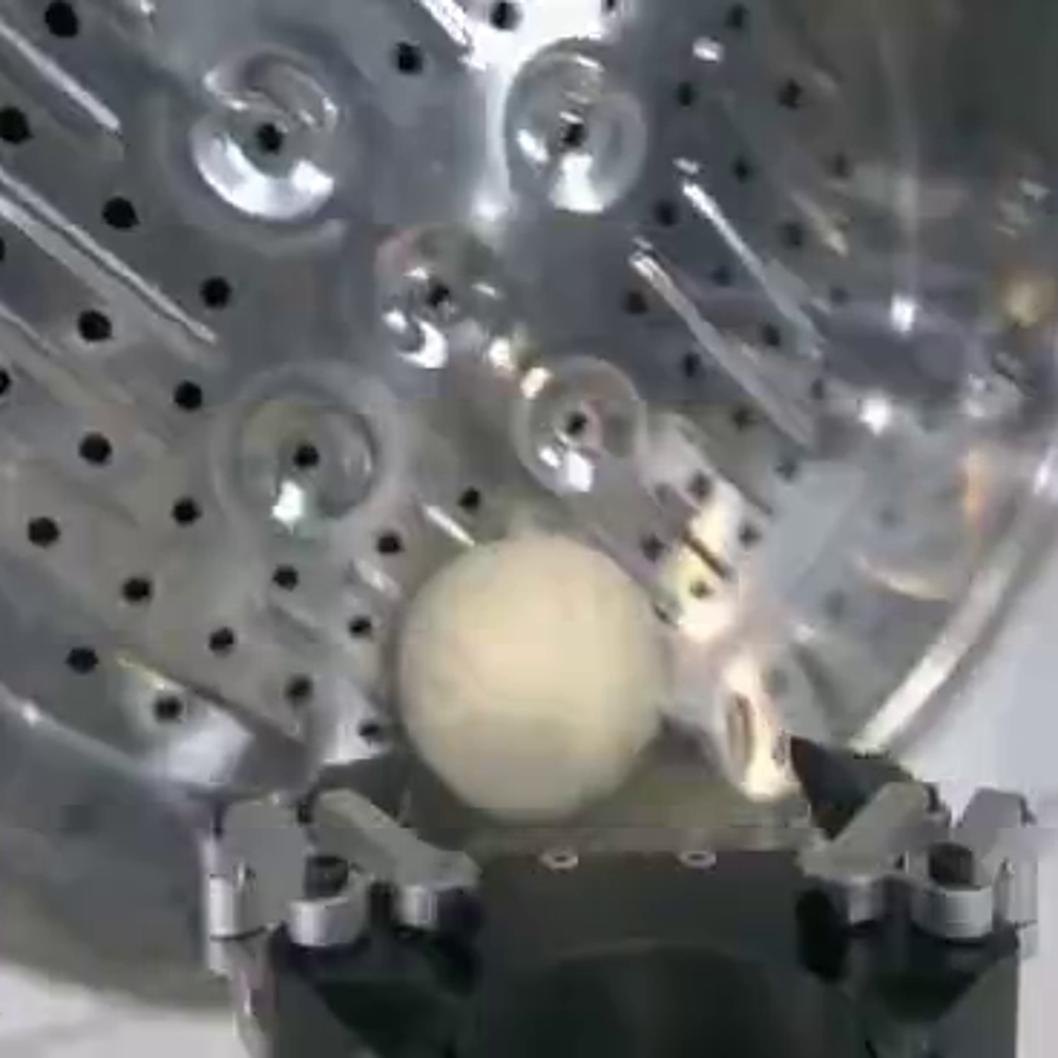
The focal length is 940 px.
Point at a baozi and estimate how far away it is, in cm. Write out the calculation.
Pixel: (524, 677)
Endpoints: (435, 579), (628, 772)
Size in pixels = √((628 − 435)² + (772 − 579)²) = 273 px
Real size ≈ 6.9 cm
Depth = focal length × real size / size in pixels = 940 × 6.9 / 273 = 23.8 cm
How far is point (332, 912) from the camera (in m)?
0.12
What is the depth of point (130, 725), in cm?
22.9
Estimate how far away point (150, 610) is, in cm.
22.8
